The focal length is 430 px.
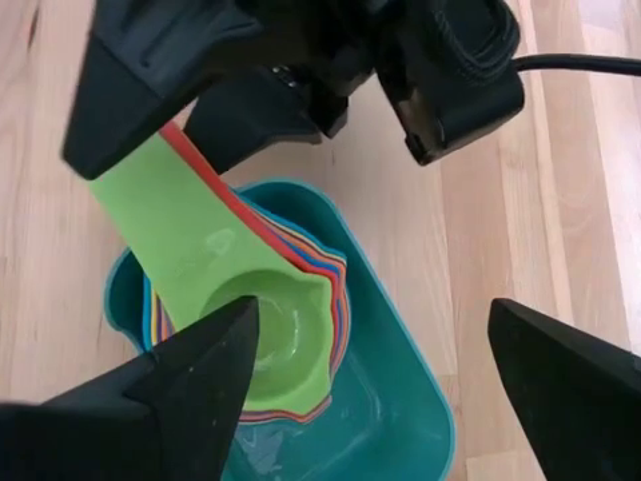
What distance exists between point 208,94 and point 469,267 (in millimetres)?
184

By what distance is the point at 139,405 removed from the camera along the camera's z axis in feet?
0.18

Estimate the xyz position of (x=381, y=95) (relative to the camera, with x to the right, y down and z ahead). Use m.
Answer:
(0.039, -0.093, 0.276)

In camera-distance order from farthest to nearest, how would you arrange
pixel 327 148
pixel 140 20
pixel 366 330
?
1. pixel 327 148
2. pixel 366 330
3. pixel 140 20

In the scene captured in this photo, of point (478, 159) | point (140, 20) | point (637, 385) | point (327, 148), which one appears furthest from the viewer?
point (478, 159)

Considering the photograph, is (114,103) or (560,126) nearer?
(114,103)

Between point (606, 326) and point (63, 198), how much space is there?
0.34 m

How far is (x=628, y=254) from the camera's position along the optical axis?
0.31m

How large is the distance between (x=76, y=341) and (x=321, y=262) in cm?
12.8

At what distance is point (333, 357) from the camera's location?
0.17 m

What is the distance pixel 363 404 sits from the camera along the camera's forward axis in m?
0.23

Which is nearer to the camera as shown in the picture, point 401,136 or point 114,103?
point 114,103

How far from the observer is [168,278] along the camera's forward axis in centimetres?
14.8

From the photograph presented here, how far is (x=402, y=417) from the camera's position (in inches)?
8.49

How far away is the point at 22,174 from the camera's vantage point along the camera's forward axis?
0.707 feet

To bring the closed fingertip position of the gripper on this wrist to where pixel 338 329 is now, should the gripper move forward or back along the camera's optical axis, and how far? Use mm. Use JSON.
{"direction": "forward", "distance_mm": 66}

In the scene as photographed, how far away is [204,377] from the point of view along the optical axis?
0.07 meters

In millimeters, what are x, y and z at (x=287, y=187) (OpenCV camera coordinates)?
(-14, -24, 195)

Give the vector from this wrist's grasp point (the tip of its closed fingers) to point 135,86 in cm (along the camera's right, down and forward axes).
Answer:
(-6.3, -5.9, 0.6)

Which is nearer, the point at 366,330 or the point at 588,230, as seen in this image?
the point at 366,330

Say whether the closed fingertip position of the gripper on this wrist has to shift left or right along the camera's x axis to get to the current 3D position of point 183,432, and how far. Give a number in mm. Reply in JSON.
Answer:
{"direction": "left", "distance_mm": 34}

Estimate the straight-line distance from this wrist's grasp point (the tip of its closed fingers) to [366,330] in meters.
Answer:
0.11

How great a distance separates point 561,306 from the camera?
284mm

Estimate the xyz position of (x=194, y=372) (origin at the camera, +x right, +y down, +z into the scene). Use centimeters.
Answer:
(-1.9, 2.0, 6.6)

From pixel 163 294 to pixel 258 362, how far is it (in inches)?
1.72

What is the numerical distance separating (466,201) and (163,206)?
19.8cm

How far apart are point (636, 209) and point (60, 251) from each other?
383mm
